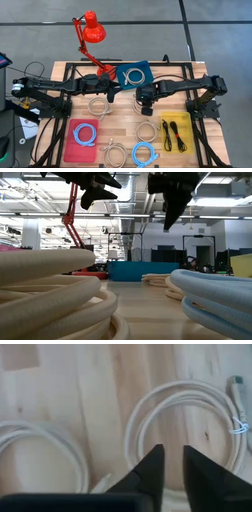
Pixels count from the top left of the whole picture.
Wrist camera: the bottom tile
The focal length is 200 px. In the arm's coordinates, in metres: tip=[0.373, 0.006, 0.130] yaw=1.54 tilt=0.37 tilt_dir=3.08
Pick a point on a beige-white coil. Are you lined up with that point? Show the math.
Beige-white coil: pixel (189, 393)
Going straight down, the gripper lands at: (162, 435)
Gap right in the image ≈ 0.033 m
Gap up in the image ≈ 0.052 m
Image right, in the arm's axes = (cos(yaw), sin(yaw)) = (cos(1.54), sin(1.54)) = (0.031, 1.000)
Image up, in the arm's axes = (-sin(yaw), cos(yaw)) = (-1.000, 0.031)
Move = gap right × image right + gap up × image up = 0.033 × (0.031, 1.000) + 0.052 × (-1.000, 0.031) = (-0.051, 0.035) m
Goal = tip + move = (0.373, 0.006) + (-0.051, 0.035) = (0.322, 0.041) m
Distance to move = √((-0.051)² + 0.035²) = 0.062 m
Lined up (within 0.02 m)? 0.062 ≥ 0.02, so no
